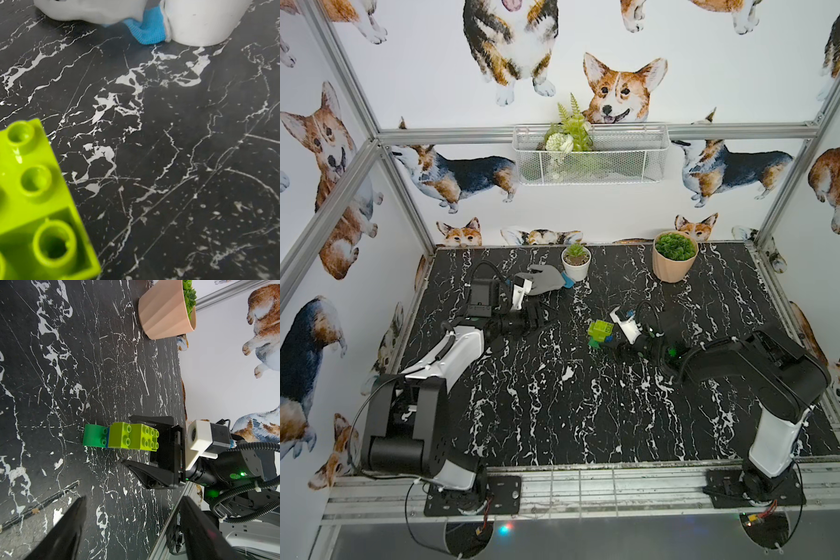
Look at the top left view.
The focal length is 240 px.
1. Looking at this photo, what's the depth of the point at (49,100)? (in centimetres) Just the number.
21
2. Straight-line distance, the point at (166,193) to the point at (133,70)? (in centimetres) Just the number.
12
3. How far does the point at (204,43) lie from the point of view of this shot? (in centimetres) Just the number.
28
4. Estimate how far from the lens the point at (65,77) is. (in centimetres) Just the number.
23
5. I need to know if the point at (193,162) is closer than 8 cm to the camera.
nope
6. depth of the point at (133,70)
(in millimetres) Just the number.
247
